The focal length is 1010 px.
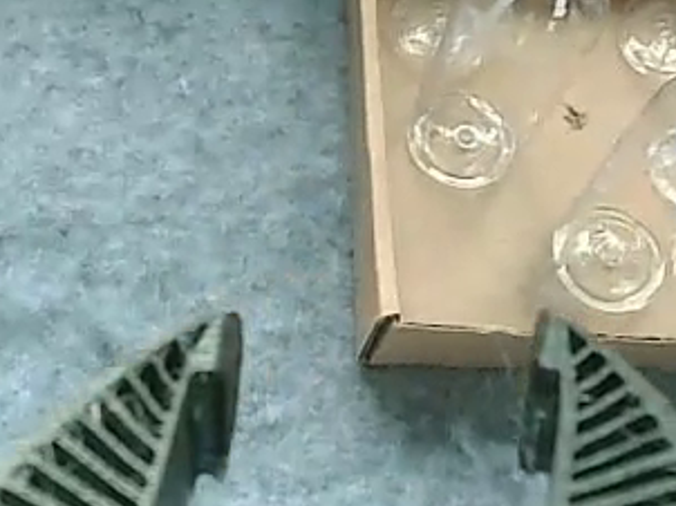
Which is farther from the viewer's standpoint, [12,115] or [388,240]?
[12,115]

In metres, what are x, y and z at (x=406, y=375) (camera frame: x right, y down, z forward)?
(0.021, 0.038, 0.319)

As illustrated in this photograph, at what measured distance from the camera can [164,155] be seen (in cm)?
33.6

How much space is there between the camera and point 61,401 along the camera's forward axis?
30.1 cm

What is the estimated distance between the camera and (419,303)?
0.328m

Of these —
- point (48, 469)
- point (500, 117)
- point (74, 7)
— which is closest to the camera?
point (48, 469)

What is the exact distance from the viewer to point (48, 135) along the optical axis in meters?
0.332

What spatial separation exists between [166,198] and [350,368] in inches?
3.20

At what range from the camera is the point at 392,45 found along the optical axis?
0.365m

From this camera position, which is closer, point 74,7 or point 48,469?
point 48,469

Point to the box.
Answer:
[594,341]

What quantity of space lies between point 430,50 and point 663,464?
11.01 inches

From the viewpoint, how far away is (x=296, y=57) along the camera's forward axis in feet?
1.173

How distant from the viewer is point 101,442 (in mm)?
103

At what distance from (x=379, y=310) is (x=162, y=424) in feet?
0.576

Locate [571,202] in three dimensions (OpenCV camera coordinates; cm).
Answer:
(8.1, -1.7, 34.9)

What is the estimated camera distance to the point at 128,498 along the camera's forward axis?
9.9 cm

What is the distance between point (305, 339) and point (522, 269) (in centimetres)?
7.7
